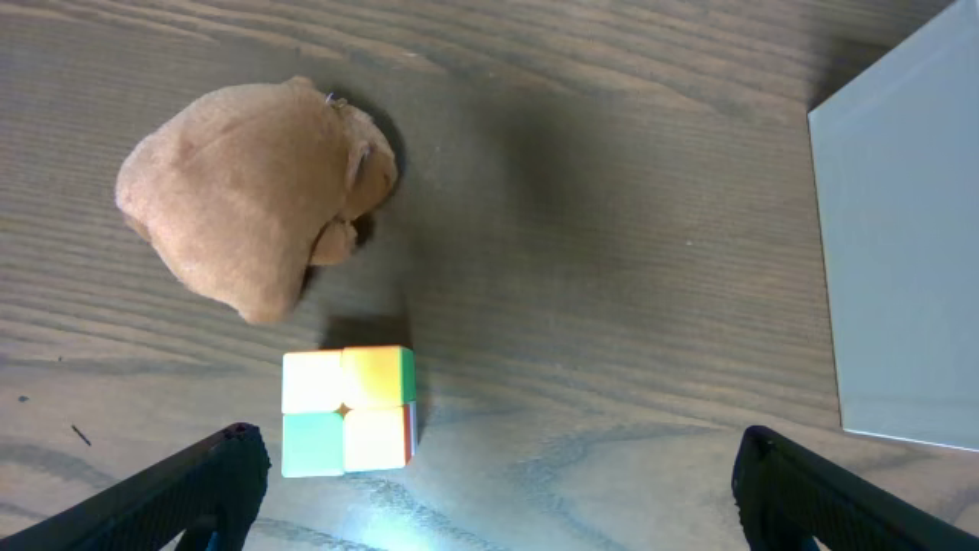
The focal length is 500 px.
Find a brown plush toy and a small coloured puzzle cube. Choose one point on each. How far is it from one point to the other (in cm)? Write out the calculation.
Brown plush toy: pixel (250, 182), depth ≈ 18.6 cm
Small coloured puzzle cube: pixel (348, 387), depth ≈ 20.3 cm
Gap across the image ≈ 8.7 cm
Depth gap = 20.3 - 18.6 = 1.7 cm
Straight-line distance = √(gap across the image² + depth gap²) = √(8.7² + 1.7²) = 8.9 cm
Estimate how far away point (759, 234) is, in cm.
28.0
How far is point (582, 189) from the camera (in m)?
0.279
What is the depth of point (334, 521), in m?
0.240
